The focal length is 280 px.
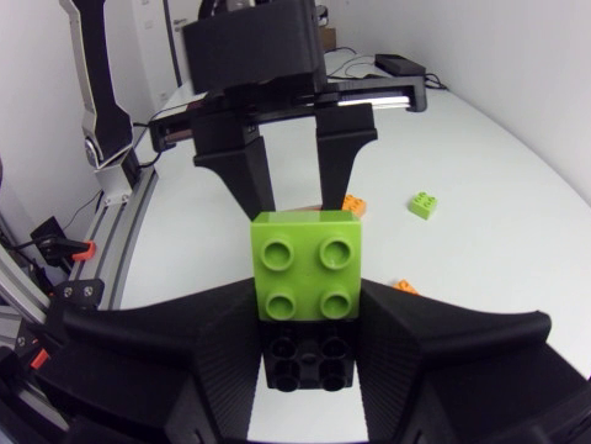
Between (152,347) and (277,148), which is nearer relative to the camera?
(152,347)

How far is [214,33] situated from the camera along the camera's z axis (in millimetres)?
71

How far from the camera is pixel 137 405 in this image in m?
0.033

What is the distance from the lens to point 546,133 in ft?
1.499

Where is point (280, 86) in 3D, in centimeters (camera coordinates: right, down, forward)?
(-0.8, -6.3, 12.1)

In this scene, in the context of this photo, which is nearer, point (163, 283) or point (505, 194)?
point (163, 283)

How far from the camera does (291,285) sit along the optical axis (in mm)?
84

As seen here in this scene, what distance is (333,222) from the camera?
8.1 centimetres

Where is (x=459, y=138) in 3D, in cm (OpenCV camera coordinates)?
(37.9, -19.0, 54.9)

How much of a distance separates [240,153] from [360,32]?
1.759 m

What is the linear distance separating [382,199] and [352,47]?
1.676 metres

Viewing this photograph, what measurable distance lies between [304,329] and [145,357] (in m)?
0.057

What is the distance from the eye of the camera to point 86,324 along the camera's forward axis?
0.135ft

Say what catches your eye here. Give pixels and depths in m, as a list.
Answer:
- lime green brick (308,267): 0.083 m
- dark brick (308,358): 0.089 m

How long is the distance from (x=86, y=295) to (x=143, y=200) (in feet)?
0.691

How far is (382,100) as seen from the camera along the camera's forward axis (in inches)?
5.44

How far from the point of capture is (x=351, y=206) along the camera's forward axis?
14.62 inches

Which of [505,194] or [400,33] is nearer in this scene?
[505,194]
